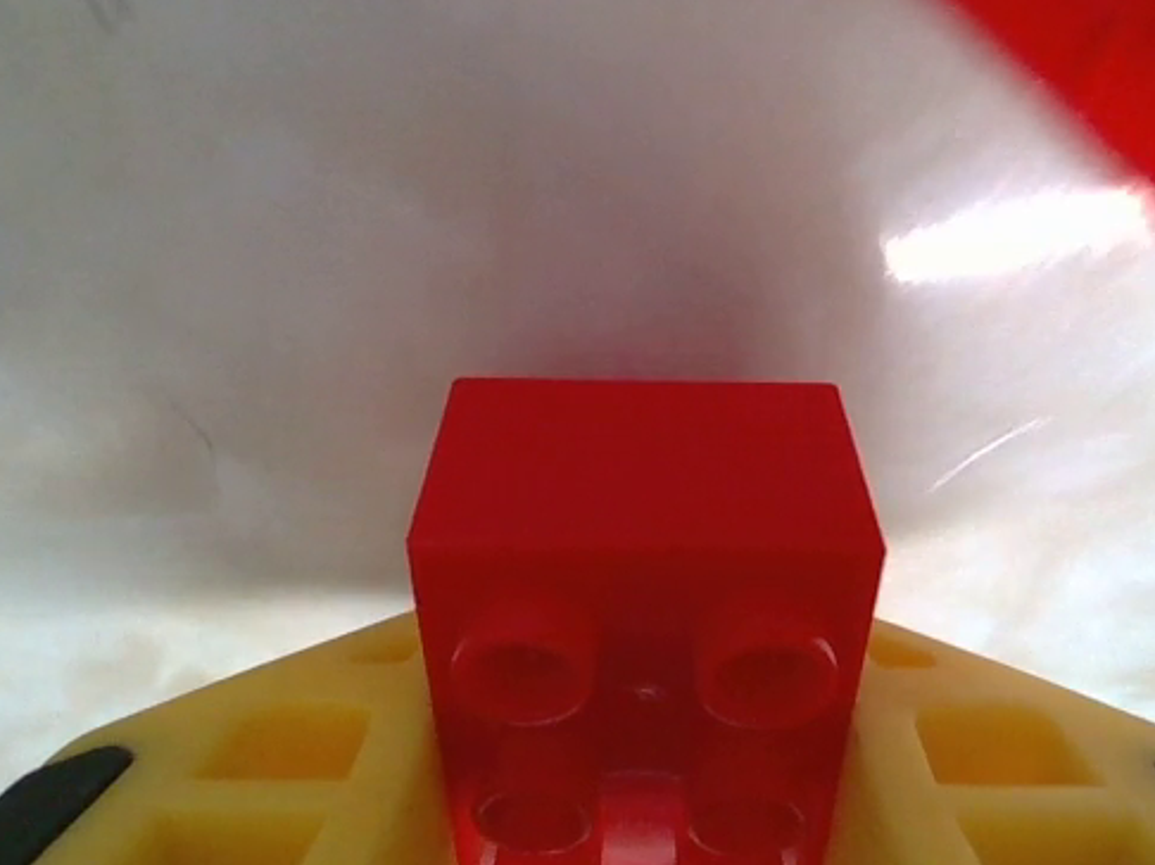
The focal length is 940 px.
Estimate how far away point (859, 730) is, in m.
0.069
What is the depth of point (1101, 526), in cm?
10.4
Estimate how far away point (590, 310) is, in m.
0.086
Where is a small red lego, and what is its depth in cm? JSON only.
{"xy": [647, 559], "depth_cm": 6.3}
